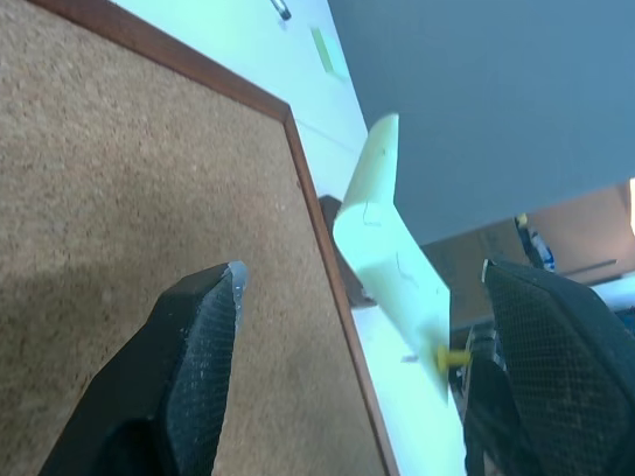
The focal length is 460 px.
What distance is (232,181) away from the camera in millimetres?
225

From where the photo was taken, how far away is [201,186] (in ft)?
0.655

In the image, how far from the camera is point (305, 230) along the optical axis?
0.288 metres

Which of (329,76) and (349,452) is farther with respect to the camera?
(329,76)

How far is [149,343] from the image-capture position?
7.0cm

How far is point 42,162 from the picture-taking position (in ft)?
0.428

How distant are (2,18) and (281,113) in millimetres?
190

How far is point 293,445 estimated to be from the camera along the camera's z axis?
0.200 m

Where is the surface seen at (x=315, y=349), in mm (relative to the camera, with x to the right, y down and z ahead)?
(-1, 61, 249)

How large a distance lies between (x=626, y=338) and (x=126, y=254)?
13.5cm

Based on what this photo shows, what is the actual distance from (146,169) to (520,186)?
2.012 ft

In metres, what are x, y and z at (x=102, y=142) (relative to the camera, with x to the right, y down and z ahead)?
(-0.072, -0.032, 0.154)

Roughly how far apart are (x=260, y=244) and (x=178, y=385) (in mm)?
166

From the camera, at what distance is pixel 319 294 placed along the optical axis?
27.5 centimetres

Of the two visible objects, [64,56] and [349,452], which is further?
[349,452]

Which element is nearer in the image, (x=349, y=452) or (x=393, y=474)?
(x=349, y=452)

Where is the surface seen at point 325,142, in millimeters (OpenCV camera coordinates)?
(7, -86, 418)

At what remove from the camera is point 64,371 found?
0.385ft

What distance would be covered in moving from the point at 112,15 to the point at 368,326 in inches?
10.18

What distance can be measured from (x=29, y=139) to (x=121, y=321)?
0.058 m

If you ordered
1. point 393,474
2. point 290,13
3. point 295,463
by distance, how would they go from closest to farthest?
point 295,463 < point 393,474 < point 290,13

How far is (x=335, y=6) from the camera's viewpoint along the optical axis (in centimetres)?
71.9

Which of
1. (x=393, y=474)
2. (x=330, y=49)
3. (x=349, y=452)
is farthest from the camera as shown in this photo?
(x=330, y=49)
